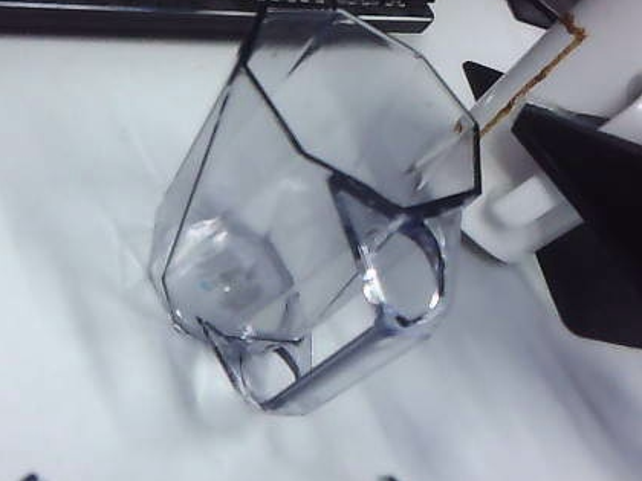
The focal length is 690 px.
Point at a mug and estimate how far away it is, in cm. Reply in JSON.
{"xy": [323, 184], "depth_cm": 17.2}
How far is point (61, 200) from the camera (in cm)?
25.3
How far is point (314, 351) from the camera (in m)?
0.259
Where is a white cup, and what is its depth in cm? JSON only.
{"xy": [625, 60], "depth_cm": 26.1}
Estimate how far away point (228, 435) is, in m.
0.228
